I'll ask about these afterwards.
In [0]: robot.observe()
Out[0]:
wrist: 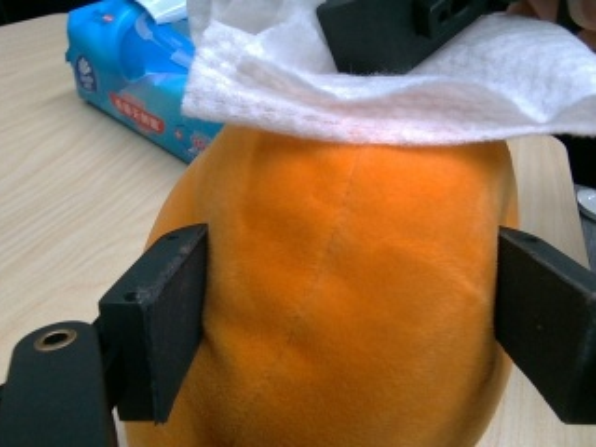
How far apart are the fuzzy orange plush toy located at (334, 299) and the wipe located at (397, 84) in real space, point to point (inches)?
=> roughly 2in
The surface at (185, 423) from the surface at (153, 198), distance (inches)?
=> roughly 8in
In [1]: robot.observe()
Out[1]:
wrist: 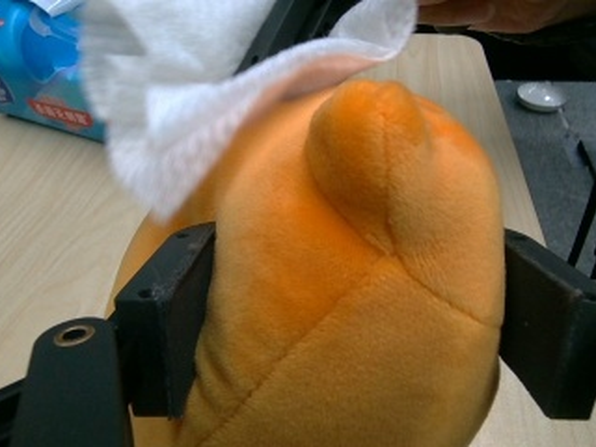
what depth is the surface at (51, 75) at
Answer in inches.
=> roughly 10in
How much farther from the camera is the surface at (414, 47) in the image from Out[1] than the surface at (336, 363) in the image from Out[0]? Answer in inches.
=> 12in
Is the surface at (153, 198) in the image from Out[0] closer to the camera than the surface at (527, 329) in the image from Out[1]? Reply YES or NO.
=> NO
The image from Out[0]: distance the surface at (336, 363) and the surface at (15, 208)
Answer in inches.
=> roughly 9in
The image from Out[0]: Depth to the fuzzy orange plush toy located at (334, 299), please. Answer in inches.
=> roughly 3in
